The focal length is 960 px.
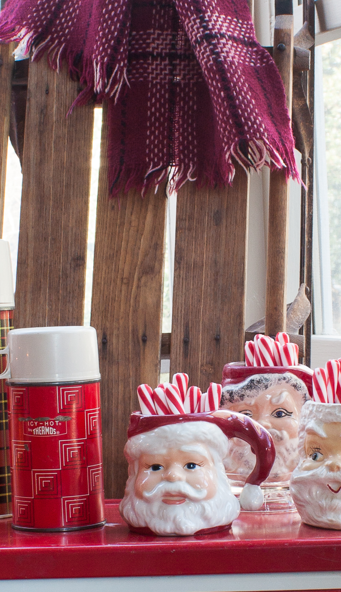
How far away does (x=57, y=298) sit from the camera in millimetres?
1151

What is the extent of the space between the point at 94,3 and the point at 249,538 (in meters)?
0.63

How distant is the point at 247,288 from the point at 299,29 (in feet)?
1.17

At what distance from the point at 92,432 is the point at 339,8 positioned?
69cm

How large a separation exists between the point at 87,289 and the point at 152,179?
19 cm

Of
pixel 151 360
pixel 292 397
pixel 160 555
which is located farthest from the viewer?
pixel 151 360

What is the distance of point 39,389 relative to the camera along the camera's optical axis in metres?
0.85

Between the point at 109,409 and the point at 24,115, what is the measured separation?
39cm

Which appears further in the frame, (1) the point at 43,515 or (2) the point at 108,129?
(2) the point at 108,129

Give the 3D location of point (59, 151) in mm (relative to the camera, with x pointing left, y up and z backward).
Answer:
(135, 174, -1159)

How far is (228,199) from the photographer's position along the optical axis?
118cm

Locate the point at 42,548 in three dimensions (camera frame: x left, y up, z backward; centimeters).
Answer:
(11, -21, -80)

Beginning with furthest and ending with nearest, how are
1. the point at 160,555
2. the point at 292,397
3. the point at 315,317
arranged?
the point at 315,317
the point at 292,397
the point at 160,555

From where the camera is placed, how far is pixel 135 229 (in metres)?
1.17

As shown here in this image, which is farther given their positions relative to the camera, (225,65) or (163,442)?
(225,65)

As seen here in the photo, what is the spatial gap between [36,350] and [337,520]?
302mm

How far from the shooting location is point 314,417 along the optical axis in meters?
0.85

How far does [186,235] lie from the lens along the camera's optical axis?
1.19m

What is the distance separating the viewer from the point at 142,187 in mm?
1150

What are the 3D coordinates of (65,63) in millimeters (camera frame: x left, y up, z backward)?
(125, 275, -1136)

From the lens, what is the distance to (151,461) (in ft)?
2.78

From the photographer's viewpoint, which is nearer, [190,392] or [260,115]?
[190,392]

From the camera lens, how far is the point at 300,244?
4.16 ft
